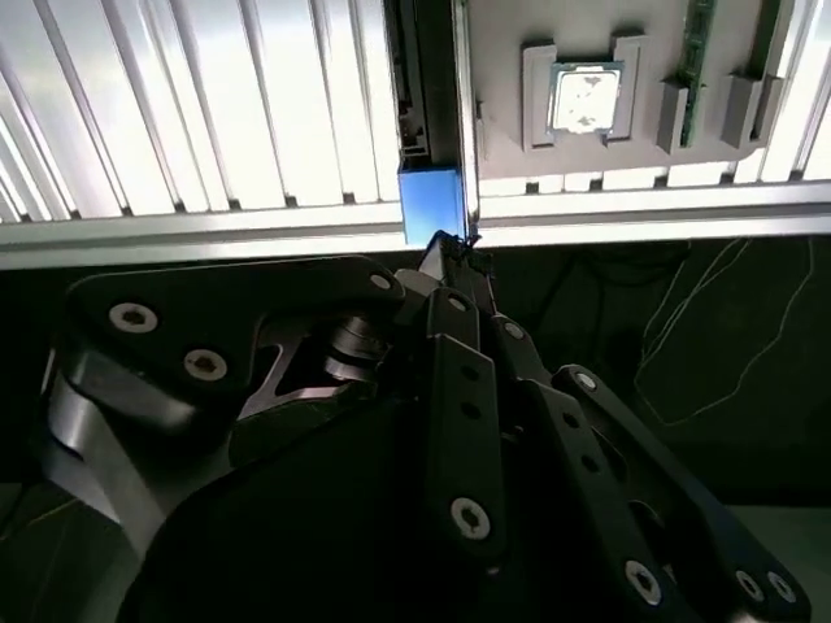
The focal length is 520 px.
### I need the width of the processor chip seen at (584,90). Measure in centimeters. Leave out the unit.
3.6

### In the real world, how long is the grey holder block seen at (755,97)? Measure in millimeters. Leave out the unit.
33

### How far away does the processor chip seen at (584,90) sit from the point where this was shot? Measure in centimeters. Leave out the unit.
27.4

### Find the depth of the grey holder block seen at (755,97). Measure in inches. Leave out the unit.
10.3

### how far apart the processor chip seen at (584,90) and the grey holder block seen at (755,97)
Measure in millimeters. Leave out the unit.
85

